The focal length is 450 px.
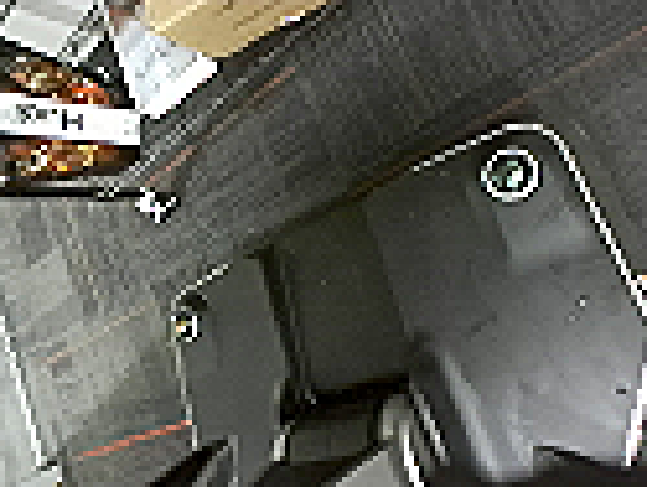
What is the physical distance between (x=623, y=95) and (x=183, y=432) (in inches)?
46.61

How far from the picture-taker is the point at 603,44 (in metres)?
0.676

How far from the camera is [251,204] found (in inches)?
39.91

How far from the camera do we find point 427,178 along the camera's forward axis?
0.547 metres

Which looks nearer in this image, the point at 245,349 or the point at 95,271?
the point at 245,349

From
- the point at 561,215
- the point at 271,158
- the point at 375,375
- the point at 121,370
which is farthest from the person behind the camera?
the point at 121,370

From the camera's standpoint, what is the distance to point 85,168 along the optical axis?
80.9 centimetres

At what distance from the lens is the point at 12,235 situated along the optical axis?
1554 mm

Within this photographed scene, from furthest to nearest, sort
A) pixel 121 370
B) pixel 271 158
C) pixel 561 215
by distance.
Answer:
pixel 121 370 > pixel 271 158 > pixel 561 215

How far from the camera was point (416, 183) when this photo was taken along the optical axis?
555 millimetres

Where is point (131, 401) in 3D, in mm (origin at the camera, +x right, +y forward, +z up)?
(-555, 1280, -458)

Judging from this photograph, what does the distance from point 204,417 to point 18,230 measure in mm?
1227

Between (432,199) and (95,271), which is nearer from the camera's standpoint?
(432,199)

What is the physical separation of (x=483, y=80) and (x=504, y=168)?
34.2 cm

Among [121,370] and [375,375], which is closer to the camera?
[375,375]

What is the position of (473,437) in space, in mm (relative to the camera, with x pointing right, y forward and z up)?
(163, 496, -211)

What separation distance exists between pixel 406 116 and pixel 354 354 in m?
0.449

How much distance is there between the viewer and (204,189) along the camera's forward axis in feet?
3.544

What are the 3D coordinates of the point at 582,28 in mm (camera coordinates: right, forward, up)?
(383, 687, 319)

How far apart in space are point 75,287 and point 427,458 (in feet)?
4.168

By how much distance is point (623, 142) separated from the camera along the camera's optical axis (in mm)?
670

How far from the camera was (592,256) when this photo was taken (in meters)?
0.452

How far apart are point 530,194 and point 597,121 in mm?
304
